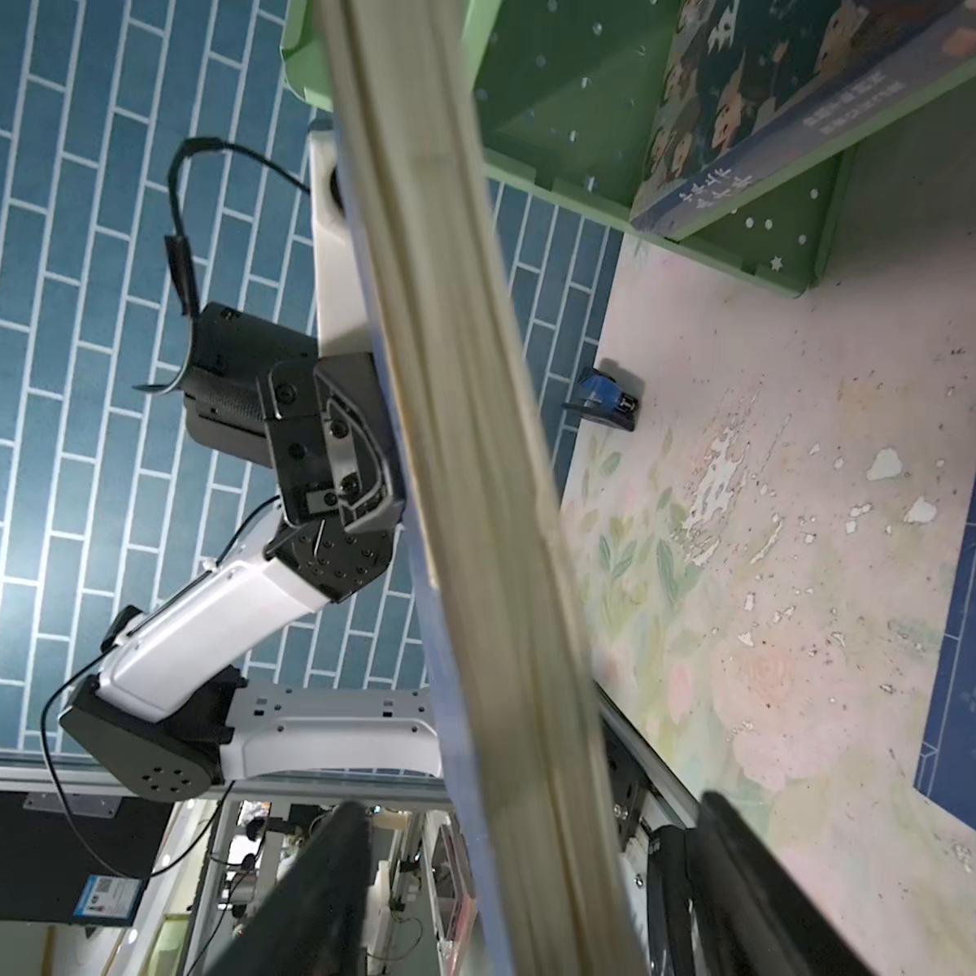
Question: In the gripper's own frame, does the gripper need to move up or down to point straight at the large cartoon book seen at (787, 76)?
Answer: The gripper should go up.

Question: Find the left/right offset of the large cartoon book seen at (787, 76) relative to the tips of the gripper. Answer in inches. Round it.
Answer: 4in to the right, more or less.

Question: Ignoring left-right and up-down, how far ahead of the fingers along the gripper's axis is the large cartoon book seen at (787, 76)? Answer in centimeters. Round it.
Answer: It's 21cm.

